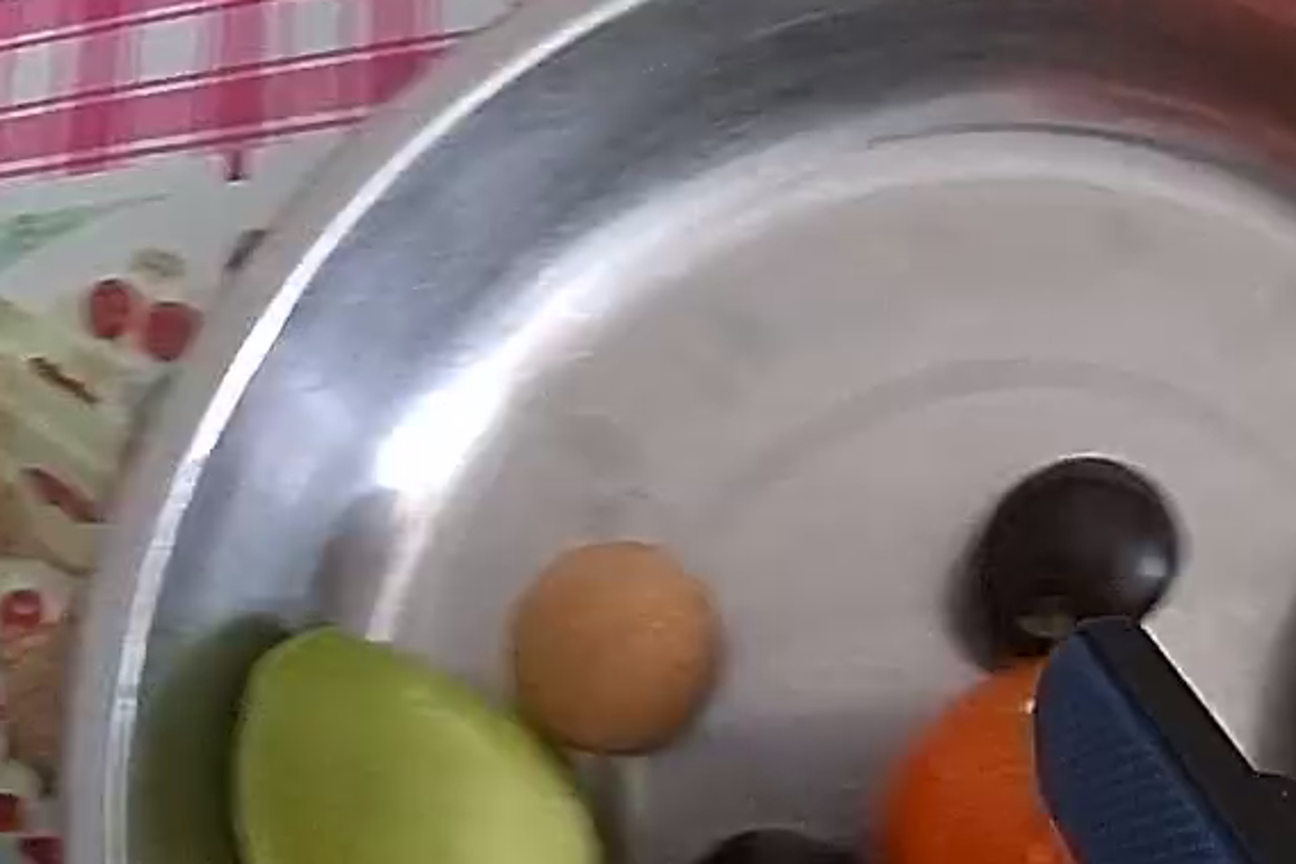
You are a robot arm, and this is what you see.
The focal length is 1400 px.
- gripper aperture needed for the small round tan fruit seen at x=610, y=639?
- 2.6 cm
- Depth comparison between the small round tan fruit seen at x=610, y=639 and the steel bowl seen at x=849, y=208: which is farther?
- the steel bowl
